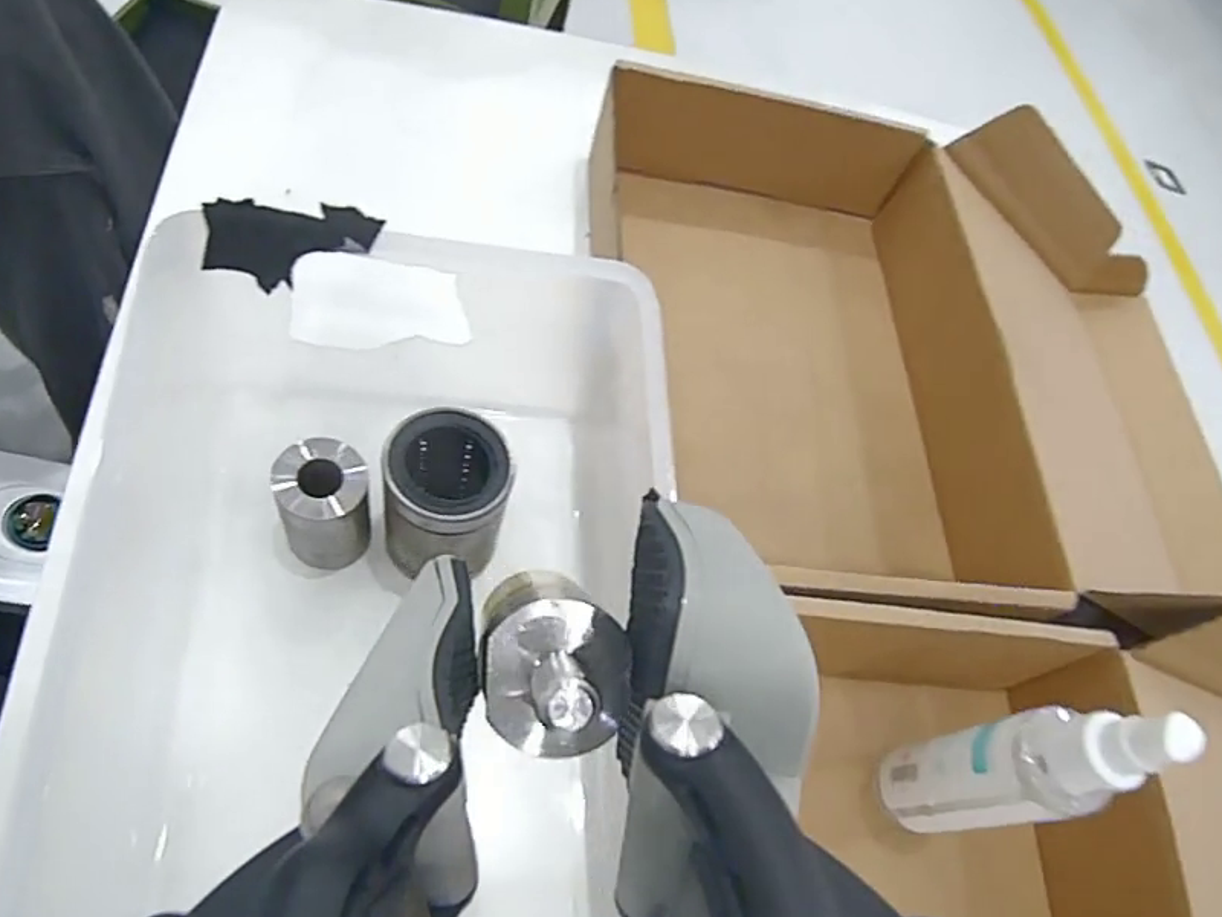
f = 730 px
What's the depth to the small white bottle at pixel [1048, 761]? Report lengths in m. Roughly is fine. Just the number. 0.25
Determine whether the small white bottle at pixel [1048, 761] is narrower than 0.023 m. nope
